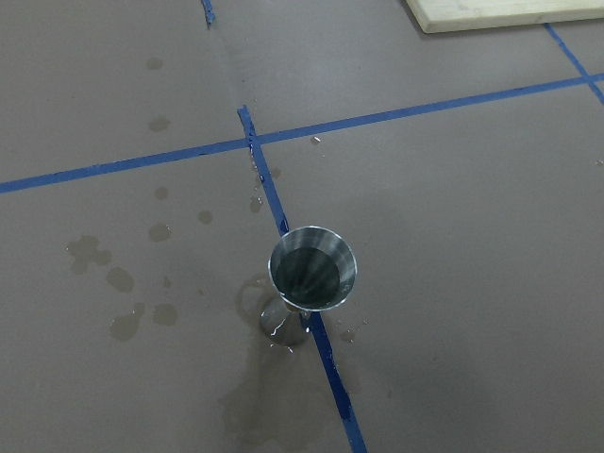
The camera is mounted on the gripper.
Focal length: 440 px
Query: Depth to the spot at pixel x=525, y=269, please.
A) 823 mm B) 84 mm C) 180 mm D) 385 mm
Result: D) 385 mm
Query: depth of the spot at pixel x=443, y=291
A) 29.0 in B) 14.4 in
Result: B) 14.4 in
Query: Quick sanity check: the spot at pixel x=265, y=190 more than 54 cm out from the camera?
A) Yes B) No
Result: B) No
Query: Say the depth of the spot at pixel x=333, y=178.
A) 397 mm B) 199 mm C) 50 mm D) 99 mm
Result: A) 397 mm
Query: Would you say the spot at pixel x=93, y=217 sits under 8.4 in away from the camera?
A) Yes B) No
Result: B) No
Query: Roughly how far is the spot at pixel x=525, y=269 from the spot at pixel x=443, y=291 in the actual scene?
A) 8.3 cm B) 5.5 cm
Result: A) 8.3 cm
